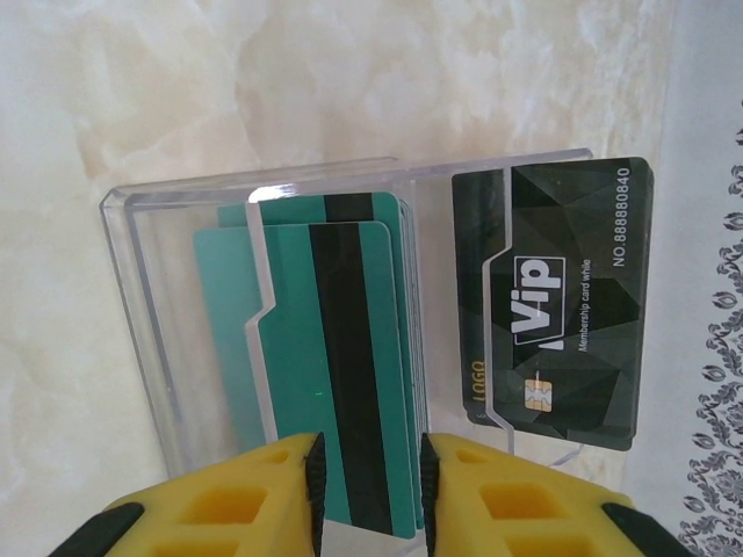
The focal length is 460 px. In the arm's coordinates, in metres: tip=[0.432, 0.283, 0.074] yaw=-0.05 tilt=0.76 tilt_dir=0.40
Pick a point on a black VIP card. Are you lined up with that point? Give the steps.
Black VIP card: pixel (557, 301)
Going straight down, the gripper lands at: (305, 414)
Gap right in the image ≈ 0.075 m
Gap up in the image ≈ 0.023 m
Image right, in the arm's axes = (cos(yaw), sin(yaw)) = (cos(-0.05), sin(-0.05)) = (0.999, -0.050)
Image up, in the arm's axes = (-sin(yaw), cos(yaw)) = (0.050, 0.999)
Move = gap right * image right + gap up * image up = 0.075 * (0.999, -0.050) + 0.023 * (0.050, 0.999) = (0.076, 0.019) m
Target = tip + move = (0.432, 0.283) + (0.076, 0.019) = (0.508, 0.302) m
Length of the move = sqrt(0.076^2 + 0.019^2) = 0.078 m
Lined up (within 0.02 m)? 0.078 >= 0.02, so no
